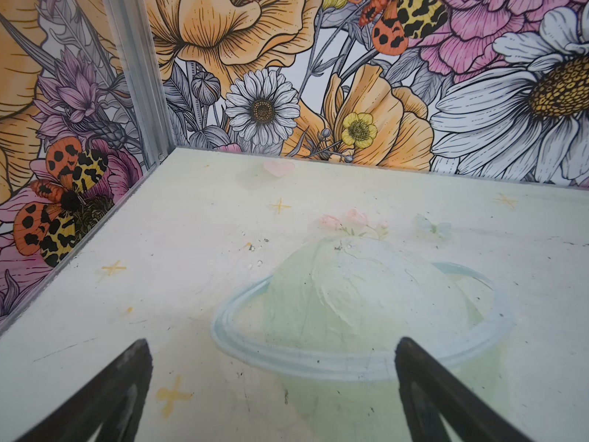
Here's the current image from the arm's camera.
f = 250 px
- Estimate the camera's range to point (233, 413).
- 0.167 m
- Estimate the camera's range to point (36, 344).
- 0.180 m
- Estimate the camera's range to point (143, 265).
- 0.243 m
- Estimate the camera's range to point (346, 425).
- 0.171 m
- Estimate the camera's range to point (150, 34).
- 0.357 m
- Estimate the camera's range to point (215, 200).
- 0.327 m
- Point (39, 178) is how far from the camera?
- 0.250 m
